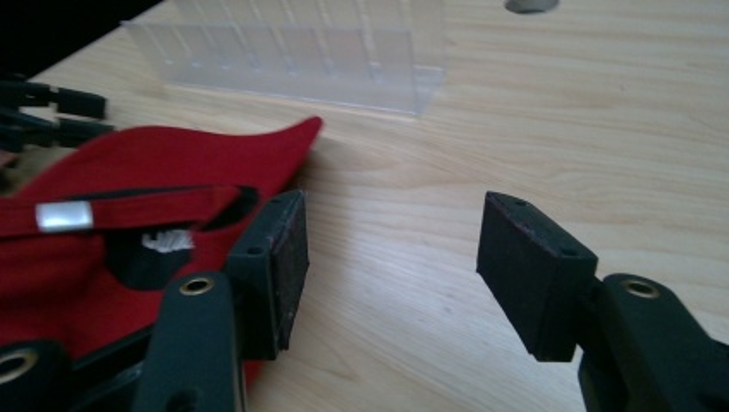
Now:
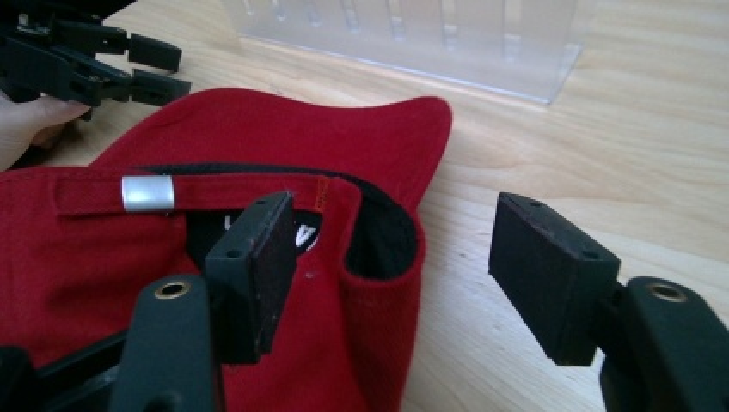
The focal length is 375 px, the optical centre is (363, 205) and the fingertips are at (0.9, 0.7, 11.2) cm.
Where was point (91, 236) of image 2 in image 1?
[8, 256]
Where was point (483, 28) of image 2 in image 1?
[352, 58]
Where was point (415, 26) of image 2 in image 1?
[302, 62]
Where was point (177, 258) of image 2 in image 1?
[97, 272]
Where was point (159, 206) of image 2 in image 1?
[78, 227]
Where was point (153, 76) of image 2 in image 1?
[79, 123]
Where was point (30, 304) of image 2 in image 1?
out of view
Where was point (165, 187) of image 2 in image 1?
[81, 211]
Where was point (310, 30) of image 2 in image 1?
[222, 72]
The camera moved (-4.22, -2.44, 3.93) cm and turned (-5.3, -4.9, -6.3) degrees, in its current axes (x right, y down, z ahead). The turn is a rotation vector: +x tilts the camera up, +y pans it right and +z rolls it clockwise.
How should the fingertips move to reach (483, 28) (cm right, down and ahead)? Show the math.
In image 1: (352, 58)
Lens distortion: small
Corrected for the turn = (352, 58) rotated by (5.3, 4.9, 6.3) degrees = (403, 17)
Parallax in x = 403 − 483 = -80 px
Pixels from centre = 403 − 363 = 40 px
Depth = (focal length × move right − pixels from centre × move ahead) / parallax = (375 × (-4.22) − 40 × 3.93) / (-80) = (-1582.5 − 157.2) / (-80) = -1739.7 / (-80) = 21.7 cm
Right of the camera = (x − centre x) × depth / focal length = (483 − 363) × 21.7 / 375 = 6.9 cm
Down from the camera = (y − centre y) × depth / focal length = (28 − 205) × 21.7 / 375 = -10.2 cm
Offset = (right, down, depth) − fingertips = (6.9, -10.2, 21.7) − (0.9, 0.7, 11.2) = (6.0, -10.9, 10.5) cm
Between the fingers? no
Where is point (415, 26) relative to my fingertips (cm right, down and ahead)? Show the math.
In image 1: (302, 62)
Lens distortion: small
Corrected for the turn = (302, 62) rotated by (5.3, 4.9, 6.3) degrees = (351, 18)
Parallax in x = 351 − 415 = -64 px
Pixels from centre = 351 − 363 = -12 px
Depth = (focal length × move right − pixels from centre × move ahead) / parallax = (375 × (-4.22) − (-12) × 3.93) / (-64) = (-1582.5 − (-47.16)) / (-64) = -1535.34 / (-64) = 24.0 cm
Right of the camera = (x − centre x) × depth / focal length = (415 − 363) × 24.0 / 375 = 3.3 cm
Down from the camera = (y − centre y) × depth / focal length = (26 − 205) × 24.0 / 375 = -11.5 cm
Offset = (right, down, depth) − fingertips = (3.3, -11.5, 24.0) − (0.9, 0.7, 11.2) = (2.4, -12.2, 12.8) cm
Between the fingers? no
